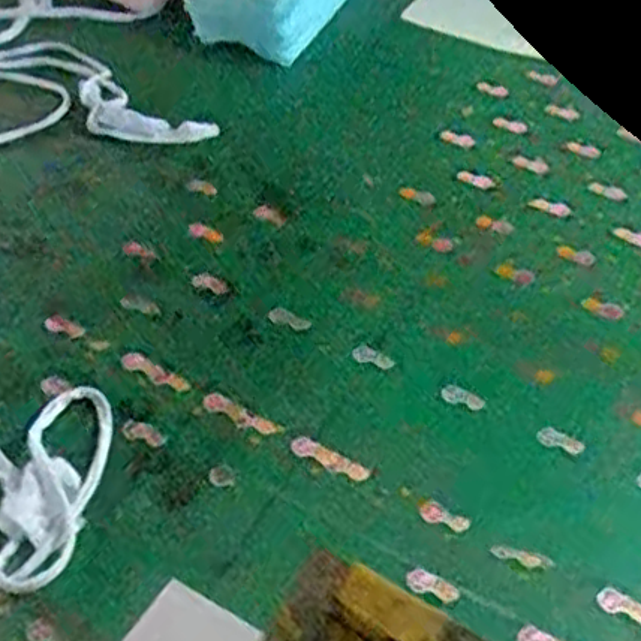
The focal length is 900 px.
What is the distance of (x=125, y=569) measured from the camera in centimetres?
60.1

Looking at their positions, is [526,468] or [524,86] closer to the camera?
[526,468]

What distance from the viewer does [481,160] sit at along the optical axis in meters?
0.925

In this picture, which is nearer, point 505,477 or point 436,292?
point 505,477

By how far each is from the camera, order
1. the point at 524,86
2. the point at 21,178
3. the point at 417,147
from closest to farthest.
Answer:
the point at 21,178 → the point at 417,147 → the point at 524,86

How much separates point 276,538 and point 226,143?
449mm

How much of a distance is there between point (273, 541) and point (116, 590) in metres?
0.111

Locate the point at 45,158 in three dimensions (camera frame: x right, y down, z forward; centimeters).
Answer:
(-27.0, -16.0, 87.0)

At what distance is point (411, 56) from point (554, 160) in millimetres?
231

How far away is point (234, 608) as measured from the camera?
24.17 inches

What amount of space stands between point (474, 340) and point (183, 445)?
0.855ft

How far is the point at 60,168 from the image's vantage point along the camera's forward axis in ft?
2.843

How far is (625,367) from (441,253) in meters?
0.184

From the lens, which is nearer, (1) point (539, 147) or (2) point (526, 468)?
(2) point (526, 468)

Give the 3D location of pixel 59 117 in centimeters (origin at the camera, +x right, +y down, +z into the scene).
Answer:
(-27.4, -21.3, 92.7)

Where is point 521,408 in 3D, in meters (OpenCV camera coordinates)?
(0.157, 0.068, 0.718)

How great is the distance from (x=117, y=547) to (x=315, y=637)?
7.29 inches

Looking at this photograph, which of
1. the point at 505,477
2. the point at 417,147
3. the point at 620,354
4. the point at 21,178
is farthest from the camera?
the point at 417,147

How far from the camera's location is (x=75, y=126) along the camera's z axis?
914mm

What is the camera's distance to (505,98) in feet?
3.307

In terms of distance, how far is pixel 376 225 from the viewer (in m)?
0.841

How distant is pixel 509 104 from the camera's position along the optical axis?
999mm

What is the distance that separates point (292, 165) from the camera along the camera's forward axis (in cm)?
90.0
